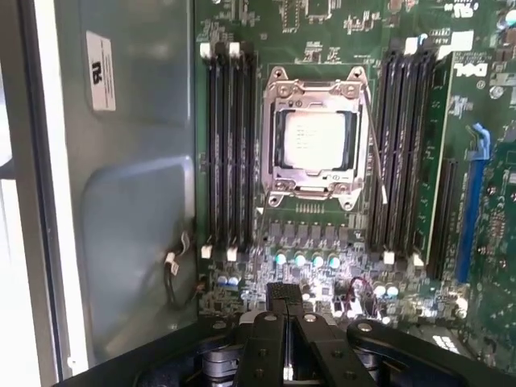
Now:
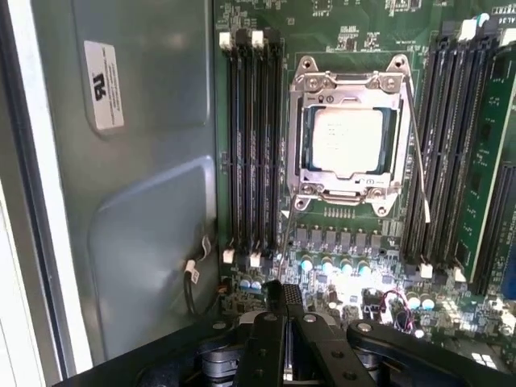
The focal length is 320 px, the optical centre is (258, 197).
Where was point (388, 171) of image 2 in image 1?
[351, 167]
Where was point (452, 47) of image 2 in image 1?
[400, 61]
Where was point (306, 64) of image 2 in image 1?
[277, 74]
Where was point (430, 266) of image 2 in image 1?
[391, 253]
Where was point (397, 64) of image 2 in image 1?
[356, 75]
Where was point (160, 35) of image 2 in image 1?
[149, 39]
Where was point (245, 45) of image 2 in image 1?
[223, 55]
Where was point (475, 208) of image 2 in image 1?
[426, 197]
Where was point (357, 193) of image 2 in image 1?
[325, 189]
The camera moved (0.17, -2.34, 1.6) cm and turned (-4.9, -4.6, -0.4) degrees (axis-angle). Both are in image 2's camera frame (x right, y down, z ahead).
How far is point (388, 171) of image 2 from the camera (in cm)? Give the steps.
In image 1: (351, 167)
Lens distortion: small
Corrected for the turn = (351, 167) rotated by (4.9, 4.6, 0.4) degrees = (381, 139)
Disparity in y = 139 − 171 = -32 px
Pixels from centre = 139 − 197 = -58 px
Depth = (focal length × move down − pixels from centre × move ahead) / disparity = (320 × (-2.34) − (-58) × 1.6) / (-32) = (-748.8 − (-92.8)) / (-32) = -656 / (-32) = 20.5 cm
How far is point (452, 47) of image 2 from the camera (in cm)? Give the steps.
In image 1: (400, 61)
Lens distortion: small
Corrected for the turn = (400, 61) rotated by (4.9, 4.6, 0.4) degrees = (440, 22)
Disparity in y = 22 − 47 = -25 px
Pixels from centre = 22 − 197 = -175 px
Depth = (focal length × move down − pixels from centre × move ahead) / disparity = (320 × (-2.34) − (-175) × 1.6) / (-25) = (-748.8 − (-280)) / (-25) = -468.8 / (-25) = 18.8 cm
